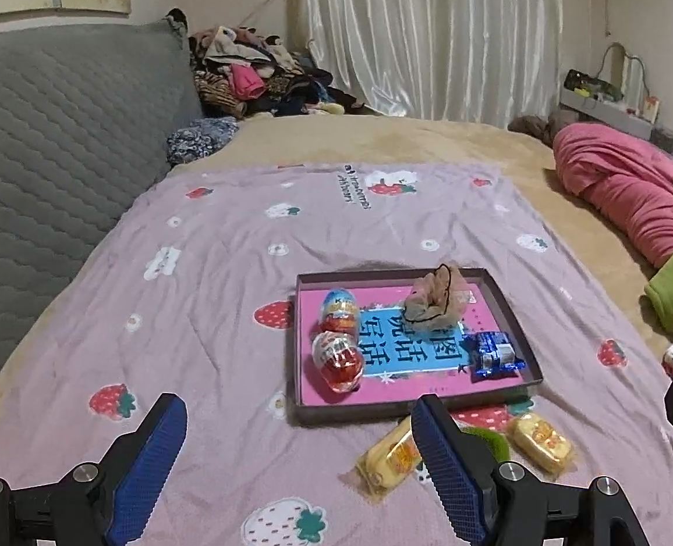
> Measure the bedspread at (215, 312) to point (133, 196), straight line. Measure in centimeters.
63.6 cm.
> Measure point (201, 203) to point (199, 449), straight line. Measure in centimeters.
59.6 cm.
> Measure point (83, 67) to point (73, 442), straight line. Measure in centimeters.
93.4 cm.
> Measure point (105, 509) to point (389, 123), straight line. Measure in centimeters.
161.6 cm.
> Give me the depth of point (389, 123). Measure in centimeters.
147.6 cm.
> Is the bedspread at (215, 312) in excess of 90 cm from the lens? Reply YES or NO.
NO.
